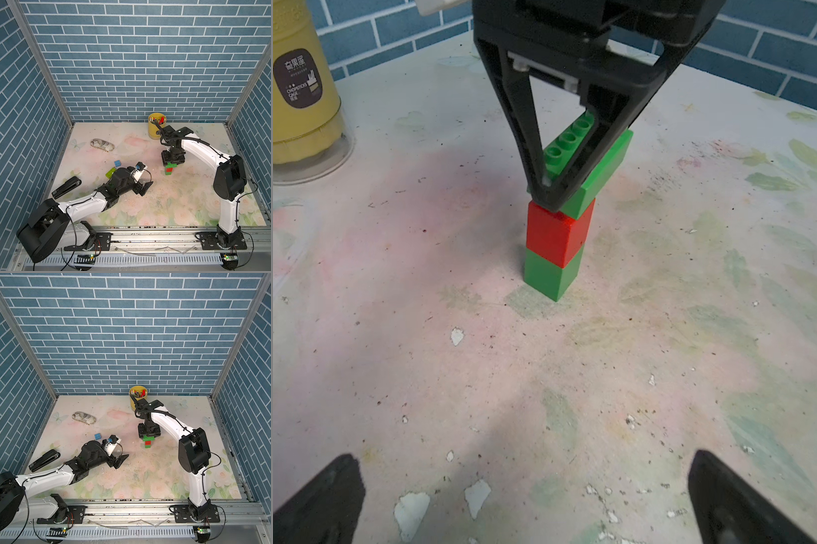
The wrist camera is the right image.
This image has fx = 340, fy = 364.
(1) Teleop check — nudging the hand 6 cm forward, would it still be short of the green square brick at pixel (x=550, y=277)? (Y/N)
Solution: Y
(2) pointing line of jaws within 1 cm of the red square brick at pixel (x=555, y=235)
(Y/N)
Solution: N
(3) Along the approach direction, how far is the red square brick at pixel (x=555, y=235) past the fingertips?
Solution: 13.1 cm
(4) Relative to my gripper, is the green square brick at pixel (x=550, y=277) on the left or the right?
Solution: Right
